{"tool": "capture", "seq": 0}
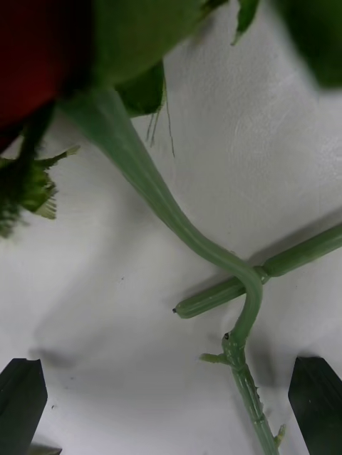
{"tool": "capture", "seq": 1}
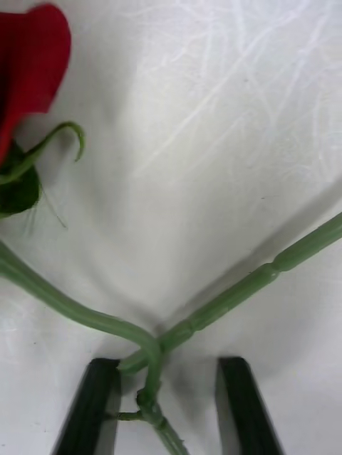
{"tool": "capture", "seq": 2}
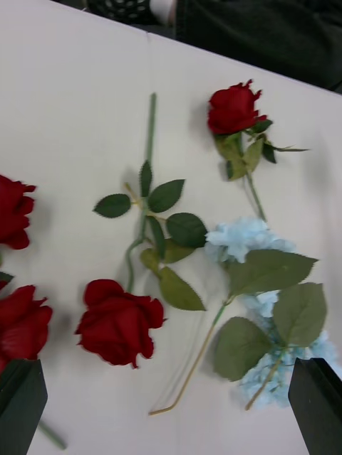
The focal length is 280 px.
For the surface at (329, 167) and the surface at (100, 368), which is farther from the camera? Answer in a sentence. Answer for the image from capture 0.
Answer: Looking at the surface at (329, 167) and the surface at (100, 368), the one further back is the surface at (100, 368).
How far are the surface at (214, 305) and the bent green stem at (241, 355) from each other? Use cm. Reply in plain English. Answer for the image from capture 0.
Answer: Straight-line distance, the surface at (214, 305) to the bent green stem at (241, 355): 2.4cm.
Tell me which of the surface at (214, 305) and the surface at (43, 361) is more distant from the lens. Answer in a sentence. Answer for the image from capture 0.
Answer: Checking the surface at (214, 305) against the surface at (43, 361), the farther from the camera turns out to be the surface at (43, 361).
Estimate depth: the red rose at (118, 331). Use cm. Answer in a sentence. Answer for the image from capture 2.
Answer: The camera sees the red rose at (118, 331) at a depth of 26.7cm.
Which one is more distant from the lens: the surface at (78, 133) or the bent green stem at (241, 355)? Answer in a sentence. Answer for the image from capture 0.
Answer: Looking at the surface at (78, 133) and the bent green stem at (241, 355), the one further back is the bent green stem at (241, 355).
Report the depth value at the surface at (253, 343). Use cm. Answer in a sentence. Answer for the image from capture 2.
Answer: The range from the camera to the surface at (253, 343) is 41.8cm.
